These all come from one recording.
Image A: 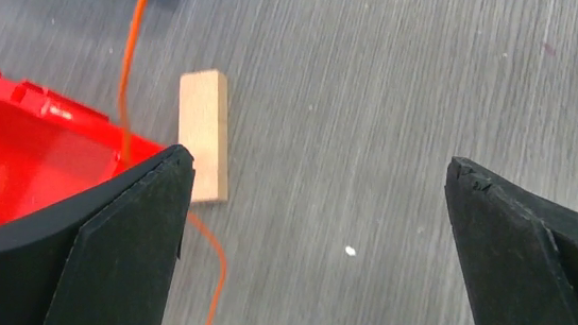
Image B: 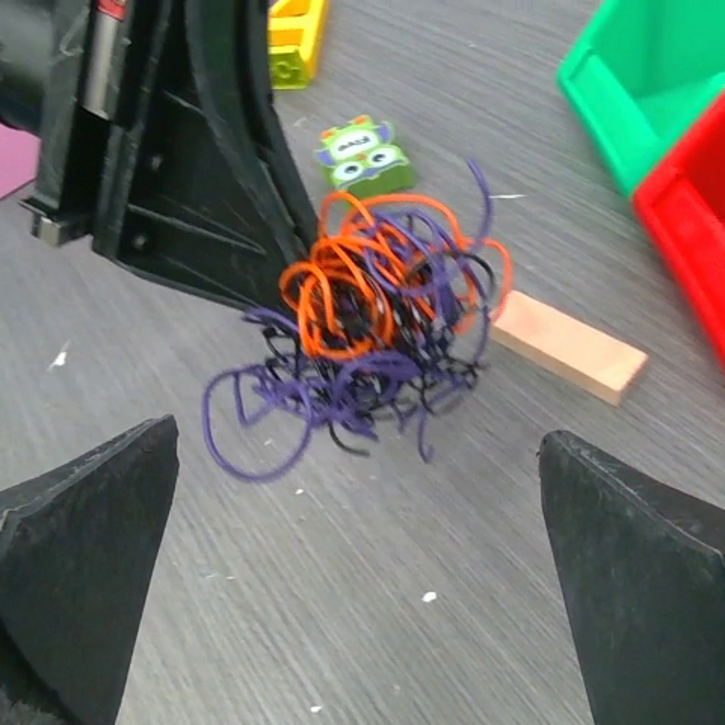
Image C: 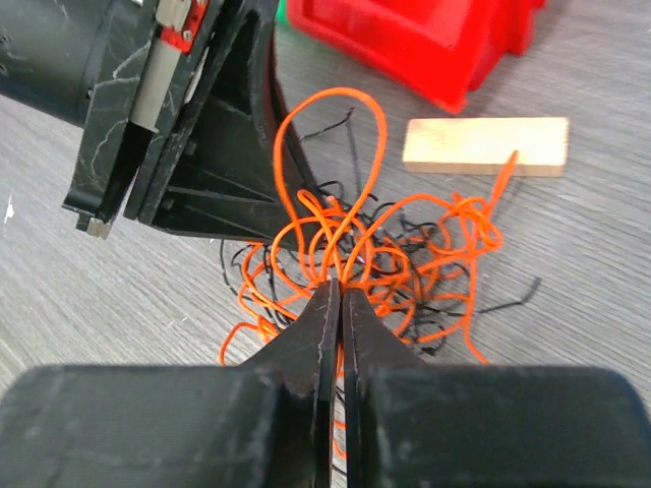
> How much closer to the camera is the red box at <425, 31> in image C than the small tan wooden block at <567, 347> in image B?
105mm.
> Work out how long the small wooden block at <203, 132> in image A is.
76mm.
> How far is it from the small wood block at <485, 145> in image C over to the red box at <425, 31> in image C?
60mm.
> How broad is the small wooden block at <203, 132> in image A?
28mm.
